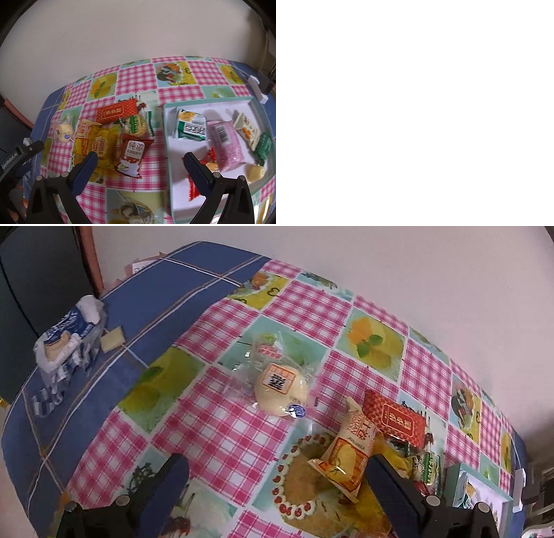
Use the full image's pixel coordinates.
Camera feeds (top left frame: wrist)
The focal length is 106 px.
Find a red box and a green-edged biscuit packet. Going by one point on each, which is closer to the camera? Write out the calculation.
Red box: at (117, 112), depth ≈ 26.0 cm
Green-edged biscuit packet: at (136, 125), depth ≈ 21.7 cm
Compare the depths: 21.7 < 26.0
Closer to the camera: green-edged biscuit packet
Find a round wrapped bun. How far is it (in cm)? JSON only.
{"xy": [63, 132], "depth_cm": 24.1}
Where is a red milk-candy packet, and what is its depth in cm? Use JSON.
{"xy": [133, 155], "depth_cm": 18.3}
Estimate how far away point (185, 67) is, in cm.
29.8
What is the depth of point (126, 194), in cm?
16.9
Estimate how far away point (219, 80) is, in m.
0.252
